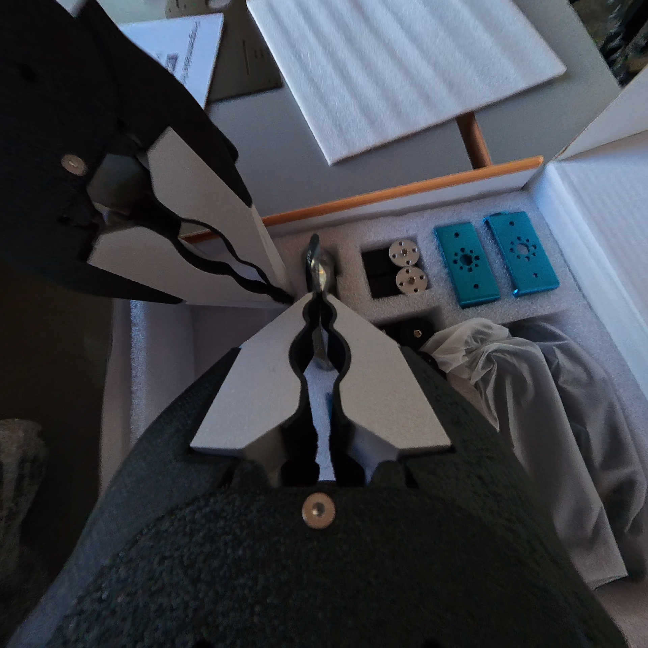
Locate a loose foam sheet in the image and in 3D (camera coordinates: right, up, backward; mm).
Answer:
(403, 70), at (93, 298, -319)

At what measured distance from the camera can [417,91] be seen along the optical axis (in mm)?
308

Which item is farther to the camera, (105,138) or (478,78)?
(478,78)

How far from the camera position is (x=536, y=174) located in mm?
179

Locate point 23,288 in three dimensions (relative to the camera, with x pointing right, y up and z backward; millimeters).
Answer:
(-305, 36, -275)

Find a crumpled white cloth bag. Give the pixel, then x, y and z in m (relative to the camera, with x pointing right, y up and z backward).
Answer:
[525, 385], at (0.109, -0.033, -0.146)

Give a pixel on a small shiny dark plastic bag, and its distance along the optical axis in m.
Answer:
(317,268), 0.159 m

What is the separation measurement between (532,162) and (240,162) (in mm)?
271

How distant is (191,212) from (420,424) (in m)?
0.122

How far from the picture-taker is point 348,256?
7.08 inches

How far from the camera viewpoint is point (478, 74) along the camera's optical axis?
308 mm

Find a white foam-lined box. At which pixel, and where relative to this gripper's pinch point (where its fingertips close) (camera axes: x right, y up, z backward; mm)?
[354,291], offset (20, 6, -21)

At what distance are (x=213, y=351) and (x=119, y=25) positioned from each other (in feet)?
1.699

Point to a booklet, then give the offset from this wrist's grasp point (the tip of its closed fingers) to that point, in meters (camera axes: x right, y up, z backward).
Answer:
(189, 52), offset (-0.179, 0.347, -0.210)

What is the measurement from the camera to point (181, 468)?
0.060 metres

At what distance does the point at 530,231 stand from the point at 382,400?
0.559 ft

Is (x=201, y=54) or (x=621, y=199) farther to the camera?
(x=201, y=54)

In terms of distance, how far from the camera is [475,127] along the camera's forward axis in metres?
0.297

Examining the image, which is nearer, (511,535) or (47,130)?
(511,535)

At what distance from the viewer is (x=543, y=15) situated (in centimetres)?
33.4

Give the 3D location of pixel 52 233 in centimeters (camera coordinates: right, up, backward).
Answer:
(-10.0, 3.3, -10.0)

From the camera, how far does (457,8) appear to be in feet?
1.103
